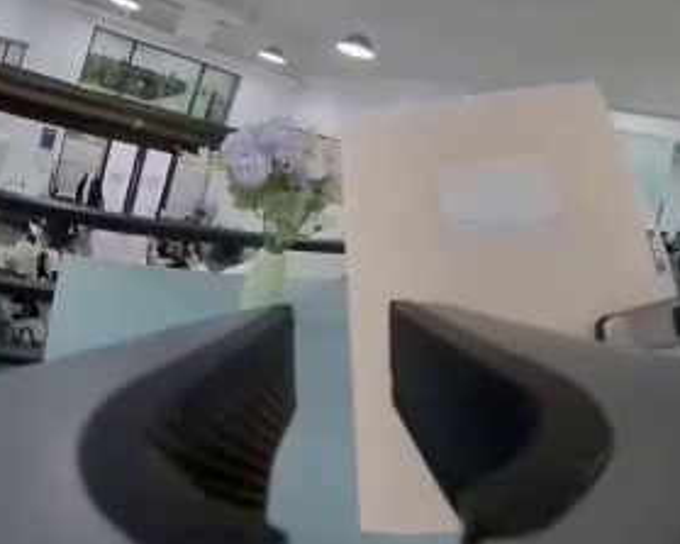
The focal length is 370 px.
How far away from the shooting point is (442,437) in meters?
0.110

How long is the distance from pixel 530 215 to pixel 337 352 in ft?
1.256

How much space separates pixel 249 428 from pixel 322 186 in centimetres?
34.9

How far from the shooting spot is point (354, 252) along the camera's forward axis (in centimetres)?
27.4

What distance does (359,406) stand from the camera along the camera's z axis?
259 mm

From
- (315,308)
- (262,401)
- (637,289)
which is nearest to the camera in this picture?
(262,401)

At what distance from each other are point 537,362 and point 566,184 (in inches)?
9.17

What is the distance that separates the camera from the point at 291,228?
0.484 m

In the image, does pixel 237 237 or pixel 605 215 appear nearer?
pixel 605 215

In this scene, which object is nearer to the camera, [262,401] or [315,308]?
[262,401]

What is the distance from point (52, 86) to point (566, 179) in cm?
69.0

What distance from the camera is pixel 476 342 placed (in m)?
0.095

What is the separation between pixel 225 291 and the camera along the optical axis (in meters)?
0.609

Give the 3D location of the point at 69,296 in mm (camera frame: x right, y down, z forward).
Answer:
(-347, 56, 434)

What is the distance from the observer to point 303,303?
27.00 inches

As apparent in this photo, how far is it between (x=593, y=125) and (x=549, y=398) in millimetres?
287

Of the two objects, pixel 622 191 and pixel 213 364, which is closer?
pixel 213 364

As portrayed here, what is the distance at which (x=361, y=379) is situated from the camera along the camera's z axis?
263 mm

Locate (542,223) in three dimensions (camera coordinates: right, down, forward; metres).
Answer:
(0.148, -0.028, 0.254)

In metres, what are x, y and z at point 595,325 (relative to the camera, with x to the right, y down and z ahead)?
(0.173, 0.048, 0.238)

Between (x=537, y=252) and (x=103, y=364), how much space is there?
0.857 feet

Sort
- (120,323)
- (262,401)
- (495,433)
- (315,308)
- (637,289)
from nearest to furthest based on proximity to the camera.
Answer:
(495,433), (262,401), (637,289), (120,323), (315,308)

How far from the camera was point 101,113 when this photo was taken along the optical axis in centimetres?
49.6
